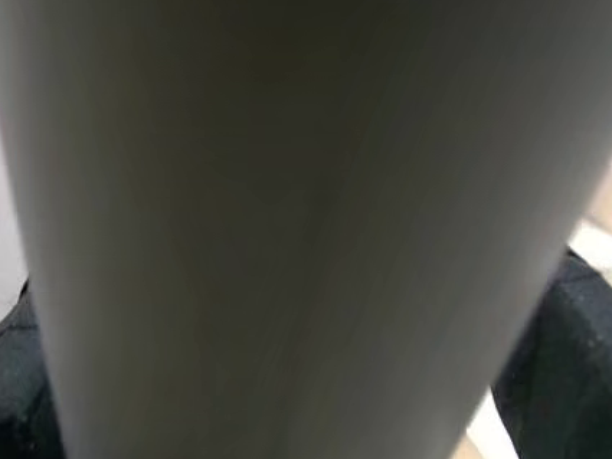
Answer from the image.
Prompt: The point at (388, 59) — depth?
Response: The range from the camera to the point at (388, 59) is 81 millimetres.

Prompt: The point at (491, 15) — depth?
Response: The range from the camera to the point at (491, 15) is 79 millimetres.

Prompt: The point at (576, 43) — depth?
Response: The range from the camera to the point at (576, 43) is 83 millimetres.

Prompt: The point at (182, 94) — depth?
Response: The range from the camera to the point at (182, 94) is 86 millimetres.

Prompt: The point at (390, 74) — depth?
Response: The range from the camera to the point at (390, 74) is 81 millimetres.

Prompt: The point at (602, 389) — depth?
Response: The range from the camera to the point at (602, 389) is 68 millimetres.

